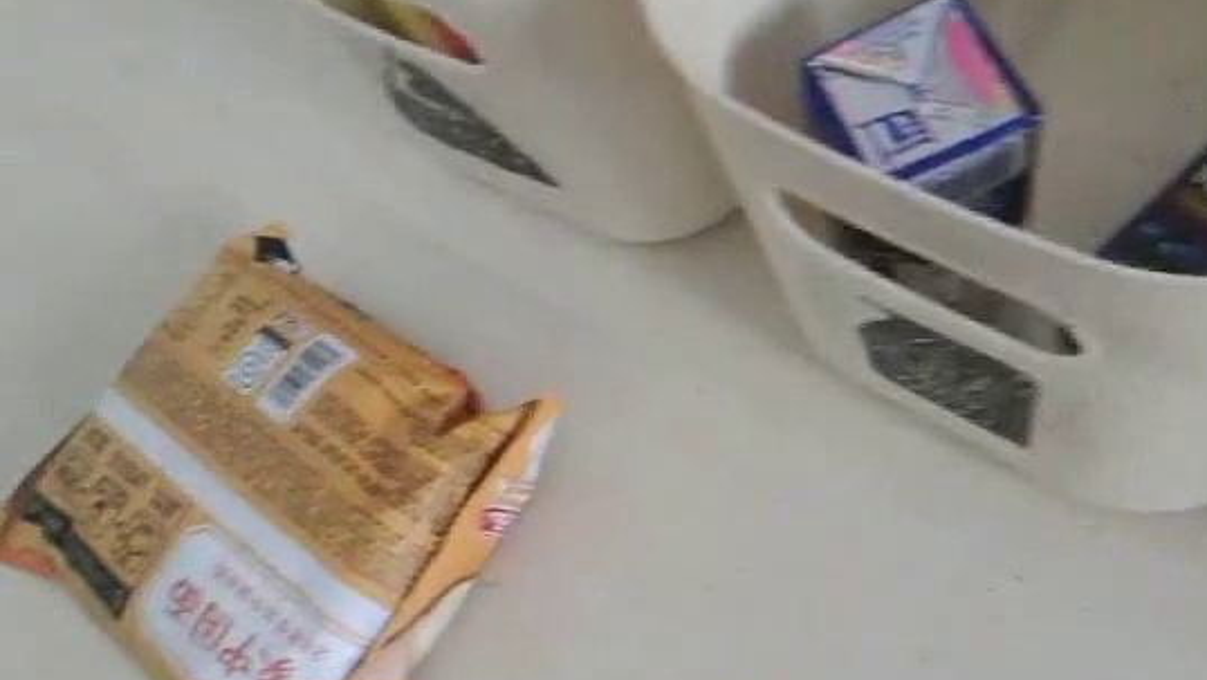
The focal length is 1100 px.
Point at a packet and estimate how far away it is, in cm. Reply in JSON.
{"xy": [286, 492], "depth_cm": 33.7}
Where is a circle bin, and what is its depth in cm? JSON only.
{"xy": [1194, 378], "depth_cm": 21.7}
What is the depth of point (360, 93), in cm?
46.4
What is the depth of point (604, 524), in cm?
35.9
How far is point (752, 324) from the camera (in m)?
0.376
